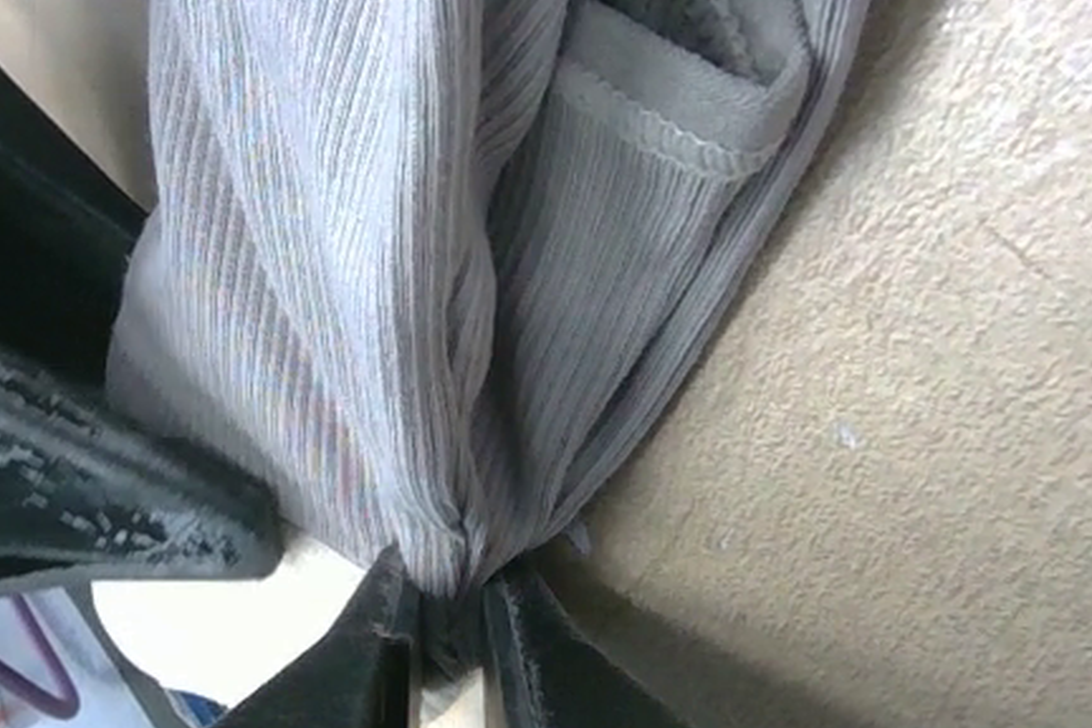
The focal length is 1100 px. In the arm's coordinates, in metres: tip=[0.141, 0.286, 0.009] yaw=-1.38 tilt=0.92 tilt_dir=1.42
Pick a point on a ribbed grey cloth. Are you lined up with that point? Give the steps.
Ribbed grey cloth: pixel (506, 31)
Spot straight below the gripper: (490, 550)
Gap right in the image ~ 0.014 m
Gap up in the image ~ 0.075 m
Image right, in the arm's axes = (cos(yaw), sin(yaw)) = (cos(-1.38), sin(-1.38)) = (0.190, -0.982)
Image up, in the arm's axes = (-sin(yaw), cos(yaw)) = (0.982, 0.190)
Move = gap right * image right + gap up * image up = 0.014 * (0.190, -0.982) + 0.075 * (0.982, 0.190) = (0.076, 0.001) m
Goal = tip + move = (0.141, 0.286) + (0.076, 0.001) = (0.217, 0.287) m
Length of the move = sqrt(0.076**2 + 0.001**2) = 0.076 m
Lined up (within 0.02 m)? 0.076 >= 0.02, so no
